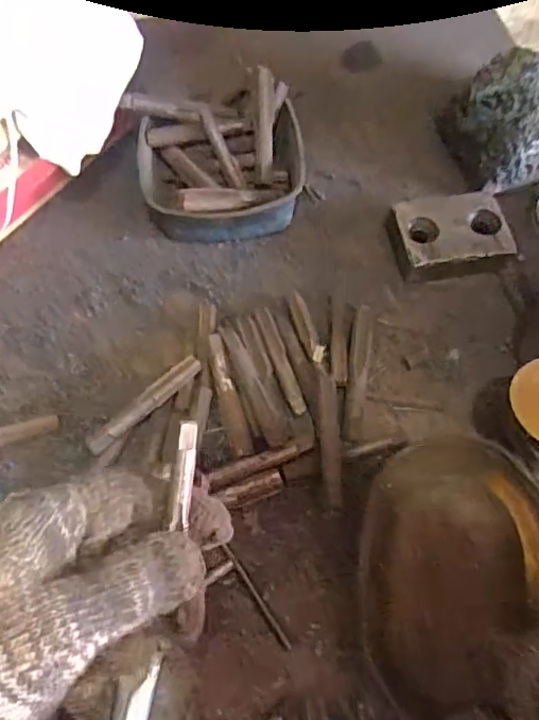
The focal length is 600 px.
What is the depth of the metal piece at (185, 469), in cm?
27.5
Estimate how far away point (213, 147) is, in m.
0.530
